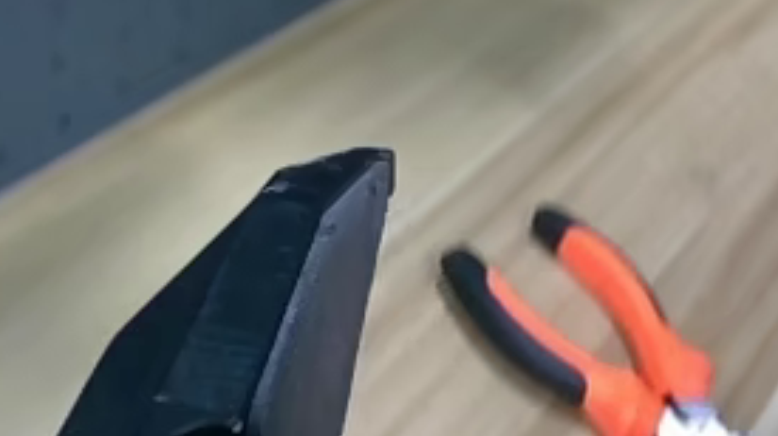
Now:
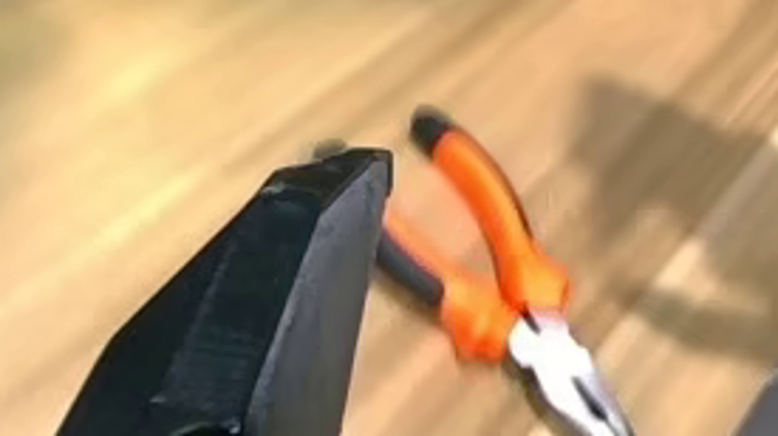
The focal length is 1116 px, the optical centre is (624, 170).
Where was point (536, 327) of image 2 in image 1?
[682, 413]
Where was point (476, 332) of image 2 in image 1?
[623, 424]
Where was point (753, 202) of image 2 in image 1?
out of view
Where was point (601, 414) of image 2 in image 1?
out of view
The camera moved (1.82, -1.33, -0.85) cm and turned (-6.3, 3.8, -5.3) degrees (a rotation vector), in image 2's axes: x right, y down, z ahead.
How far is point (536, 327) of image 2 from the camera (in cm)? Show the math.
Same point in image 1: (682, 413)
Lens distortion: small
Without the rotation = (682, 413) rotated by (6.3, -3.8, 5.3) degrees = (591, 288)
Shift in x = 591 - 536 = 55 px
Pixels from centre = 591 - 624 = -33 px
Depth = (focal length * move right - pixels from centre * move ahead) / shift = (1116 * 1.82 - (-33) * (-0.85)) / 55 = (2031.12 - 28.05) / 55 = 2003.07 / 55 = 36.4 cm
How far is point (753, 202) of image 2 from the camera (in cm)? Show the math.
Same point in image 1: out of view, so can't triangulate
Estimated depth ~ 45.4 cm
